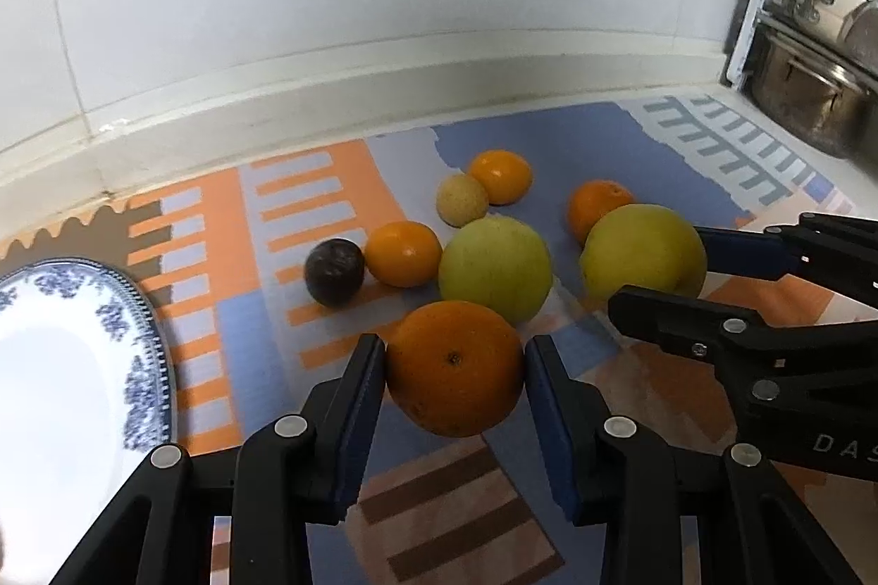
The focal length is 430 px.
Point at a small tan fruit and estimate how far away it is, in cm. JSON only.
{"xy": [461, 198], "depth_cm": 22.6}
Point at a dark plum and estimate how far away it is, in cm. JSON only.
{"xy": [335, 271], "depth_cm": 17.9}
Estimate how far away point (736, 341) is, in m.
0.098
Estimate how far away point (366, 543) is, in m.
0.117
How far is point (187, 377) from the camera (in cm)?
15.5
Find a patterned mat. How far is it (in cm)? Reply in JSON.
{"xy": [291, 322], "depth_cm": 18.4}
